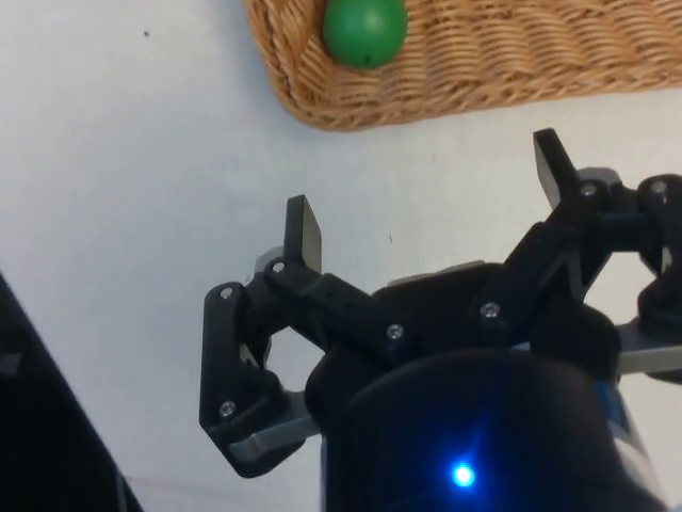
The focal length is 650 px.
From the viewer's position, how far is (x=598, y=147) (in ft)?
1.368

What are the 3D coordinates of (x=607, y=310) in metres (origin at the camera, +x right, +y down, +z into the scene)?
(0.202, 0.033, 0.498)

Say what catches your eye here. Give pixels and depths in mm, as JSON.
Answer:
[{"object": "ball", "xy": [363, 29], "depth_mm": 331}]

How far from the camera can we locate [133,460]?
0.616m

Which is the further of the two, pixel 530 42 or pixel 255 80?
pixel 255 80

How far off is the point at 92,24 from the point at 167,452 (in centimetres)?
39.0

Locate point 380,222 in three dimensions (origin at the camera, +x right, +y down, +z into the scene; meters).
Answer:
(0.026, -0.032, 0.453)

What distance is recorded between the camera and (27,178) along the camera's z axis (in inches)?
17.24

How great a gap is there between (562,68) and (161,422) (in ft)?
1.451

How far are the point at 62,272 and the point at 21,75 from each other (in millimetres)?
150

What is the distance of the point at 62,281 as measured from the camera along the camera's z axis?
0.489 m

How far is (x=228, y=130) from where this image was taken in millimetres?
414

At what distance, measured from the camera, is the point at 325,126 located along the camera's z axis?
0.347 meters

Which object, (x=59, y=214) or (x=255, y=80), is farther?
(x=59, y=214)

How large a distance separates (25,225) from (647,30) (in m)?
0.412

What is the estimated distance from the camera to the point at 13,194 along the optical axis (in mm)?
445

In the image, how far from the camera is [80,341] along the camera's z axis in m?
0.525

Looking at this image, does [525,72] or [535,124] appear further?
[535,124]
